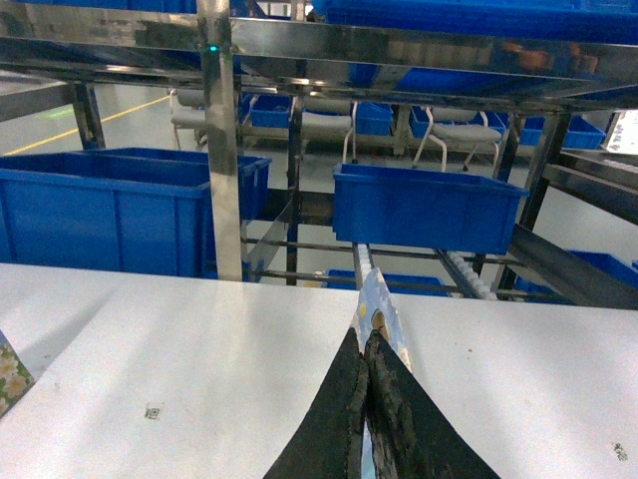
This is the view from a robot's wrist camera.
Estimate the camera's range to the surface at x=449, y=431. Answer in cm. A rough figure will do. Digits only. 7
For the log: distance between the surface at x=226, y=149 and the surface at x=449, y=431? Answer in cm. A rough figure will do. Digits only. 50
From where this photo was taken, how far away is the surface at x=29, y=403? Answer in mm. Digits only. 398
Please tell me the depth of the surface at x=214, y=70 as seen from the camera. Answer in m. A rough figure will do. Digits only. 0.47
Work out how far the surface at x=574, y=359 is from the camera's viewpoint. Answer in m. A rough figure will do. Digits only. 0.50
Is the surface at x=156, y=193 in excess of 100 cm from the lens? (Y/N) N
